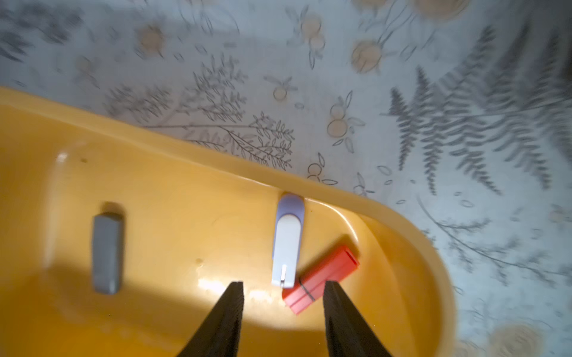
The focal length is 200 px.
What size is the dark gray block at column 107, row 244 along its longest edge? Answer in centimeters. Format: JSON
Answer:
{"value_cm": 5.6}
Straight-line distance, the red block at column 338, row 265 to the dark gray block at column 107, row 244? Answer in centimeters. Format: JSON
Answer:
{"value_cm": 15.8}
